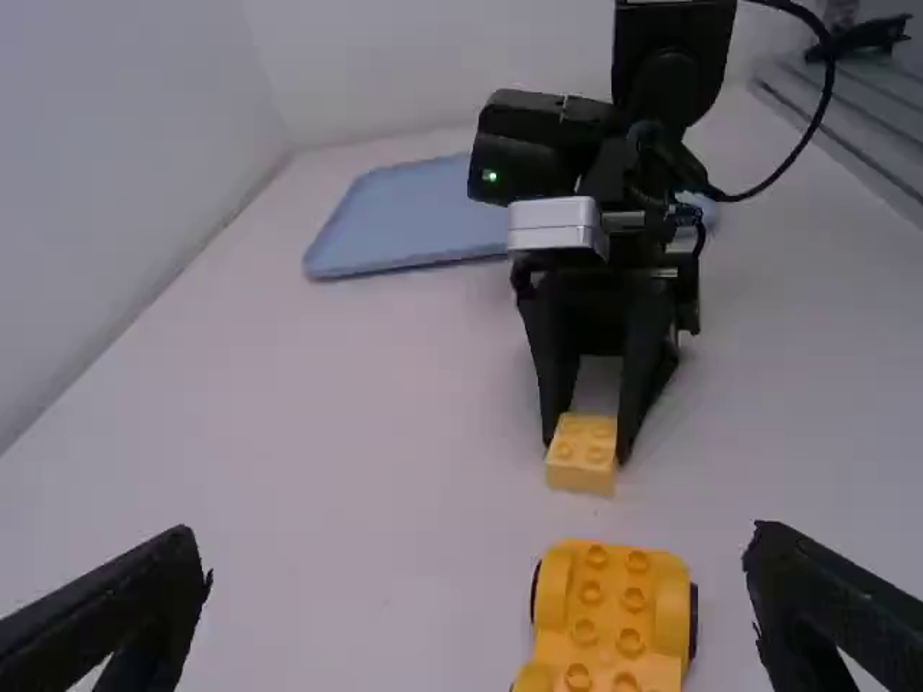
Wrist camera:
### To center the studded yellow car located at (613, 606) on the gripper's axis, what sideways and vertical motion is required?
5.2 centimeters right; 10.7 centimeters down

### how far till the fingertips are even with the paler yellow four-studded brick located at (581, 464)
15.2 centimeters

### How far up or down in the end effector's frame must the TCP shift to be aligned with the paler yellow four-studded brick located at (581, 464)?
9.8 centimeters down

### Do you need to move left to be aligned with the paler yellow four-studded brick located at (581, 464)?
no

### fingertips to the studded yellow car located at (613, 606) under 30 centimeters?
yes

